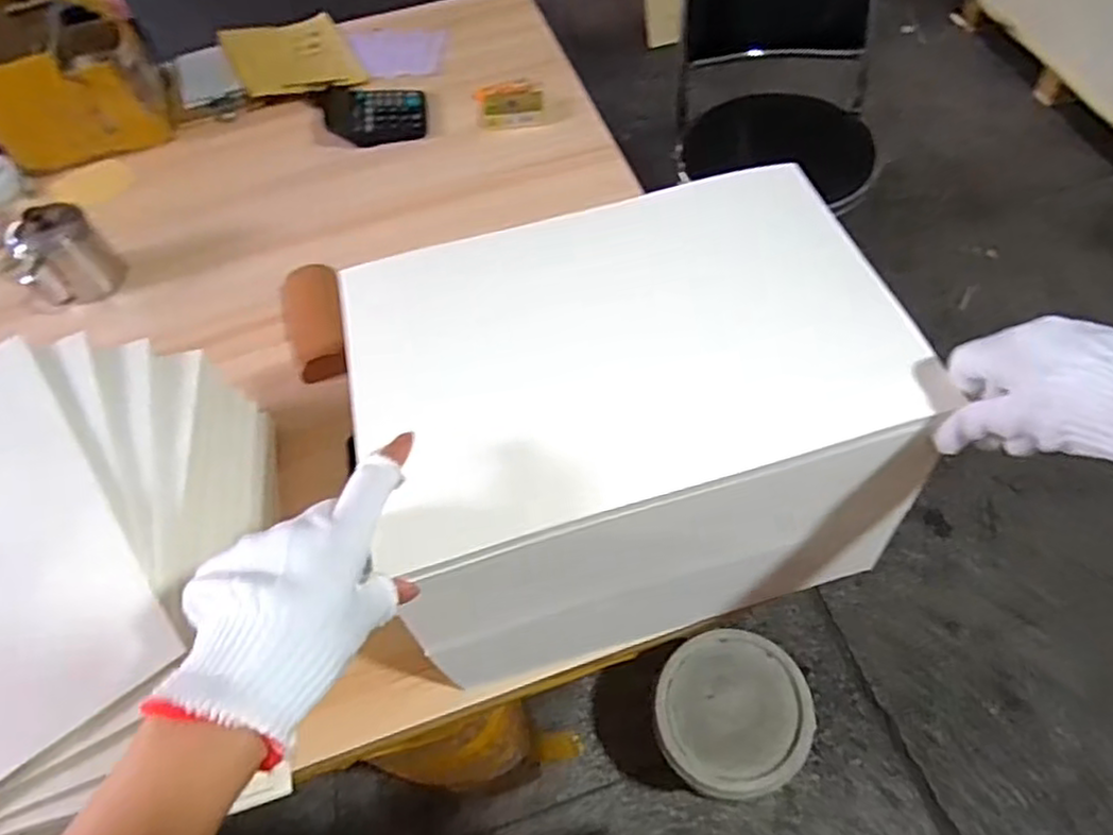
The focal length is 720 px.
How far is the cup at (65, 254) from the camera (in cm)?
91.3
